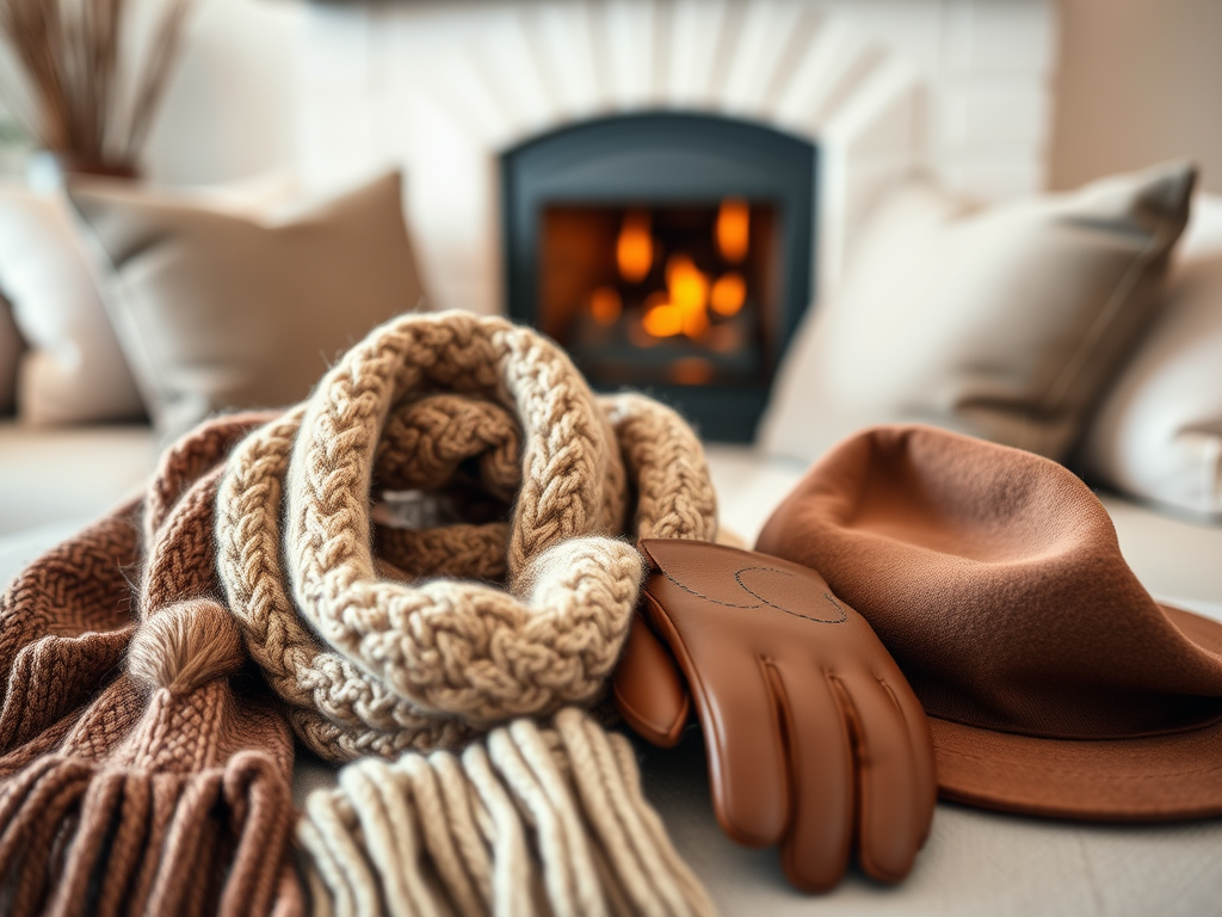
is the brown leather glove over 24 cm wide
no
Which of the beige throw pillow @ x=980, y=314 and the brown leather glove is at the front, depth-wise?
the brown leather glove
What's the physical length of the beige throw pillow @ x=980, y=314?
49.5 cm
